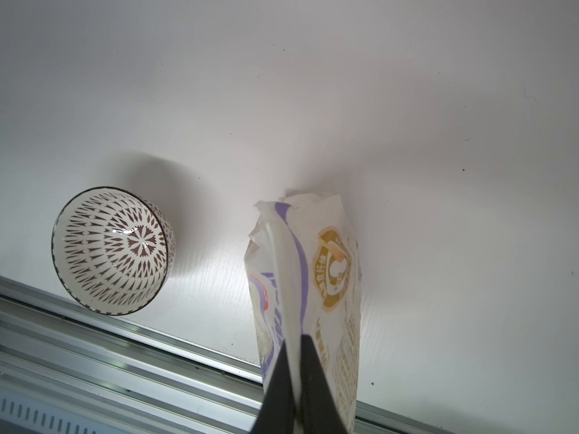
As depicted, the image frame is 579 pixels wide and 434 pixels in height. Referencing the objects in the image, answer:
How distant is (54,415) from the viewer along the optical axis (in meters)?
0.323

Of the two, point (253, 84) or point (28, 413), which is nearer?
point (253, 84)

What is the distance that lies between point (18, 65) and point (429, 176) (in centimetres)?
47.6

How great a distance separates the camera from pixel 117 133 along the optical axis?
0.930ft

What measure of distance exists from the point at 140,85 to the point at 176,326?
0.854ft

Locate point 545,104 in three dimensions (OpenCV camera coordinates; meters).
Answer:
(0.267, -0.109, 0.239)

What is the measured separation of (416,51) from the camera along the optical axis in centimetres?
24.7

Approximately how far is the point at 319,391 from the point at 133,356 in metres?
0.336

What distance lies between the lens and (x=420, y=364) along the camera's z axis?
0.272 metres

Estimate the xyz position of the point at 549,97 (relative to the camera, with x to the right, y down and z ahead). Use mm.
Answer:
(271, -116, 238)

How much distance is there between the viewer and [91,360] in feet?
1.030

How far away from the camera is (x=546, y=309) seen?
0.833 ft

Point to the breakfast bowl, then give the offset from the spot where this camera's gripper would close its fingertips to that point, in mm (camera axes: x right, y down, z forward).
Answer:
(112,250), offset (-196, -16, 178)

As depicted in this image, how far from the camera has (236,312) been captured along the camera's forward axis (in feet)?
0.946

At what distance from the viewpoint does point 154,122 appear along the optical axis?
0.278 m

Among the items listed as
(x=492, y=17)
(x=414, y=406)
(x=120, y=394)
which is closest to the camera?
(x=492, y=17)

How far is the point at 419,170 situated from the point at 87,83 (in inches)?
14.94

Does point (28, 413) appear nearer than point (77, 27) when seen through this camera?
No

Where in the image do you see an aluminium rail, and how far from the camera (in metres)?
(76,338), 0.316 metres
